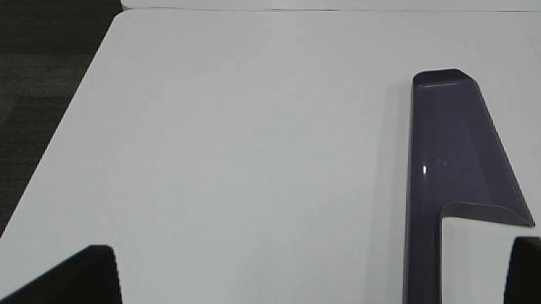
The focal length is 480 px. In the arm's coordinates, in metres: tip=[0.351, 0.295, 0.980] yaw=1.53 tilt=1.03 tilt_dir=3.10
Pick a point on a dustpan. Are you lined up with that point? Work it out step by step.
Dustpan: pixel (460, 170)
Going straight down, the gripper lands: below the picture
Error right in the picture ≈ 0.168 m
Error up in the picture ≈ 0.253 m
Picture right, in the arm's axes = (cos(yaw), sin(yaw)) = (cos(1.53), sin(1.53)) = (0.041, 0.999)
Picture up, in the arm's axes = (-sin(yaw), cos(yaw)) = (-0.999, 0.041)
Move = error right · picture right + error up · picture up = 0.168 · (0.041, 0.999) + 0.253 · (-0.999, 0.041) = (-0.246, 0.178) m
New position = tip + move = (0.351, 0.295) + (-0.246, 0.178) = (0.105, 0.473) m
Distance to move = √((-0.246)² + 0.178²) = 0.304 m
Lined up (within 0.02 m)? 0.304 ≥ 0.02, so no
